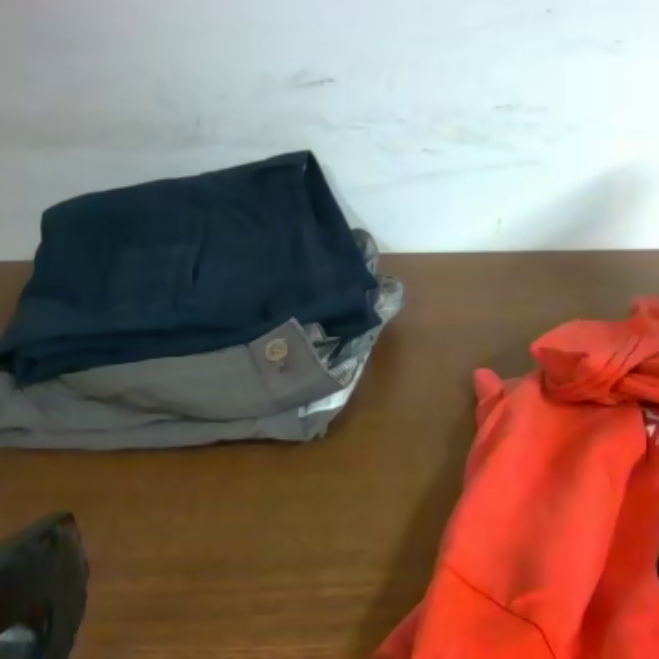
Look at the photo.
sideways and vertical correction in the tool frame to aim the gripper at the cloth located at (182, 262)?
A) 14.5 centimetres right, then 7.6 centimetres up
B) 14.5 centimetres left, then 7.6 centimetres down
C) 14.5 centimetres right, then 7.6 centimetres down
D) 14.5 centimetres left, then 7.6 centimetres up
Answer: B)
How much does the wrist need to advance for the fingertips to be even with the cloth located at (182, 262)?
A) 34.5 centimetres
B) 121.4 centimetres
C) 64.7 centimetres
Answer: A)
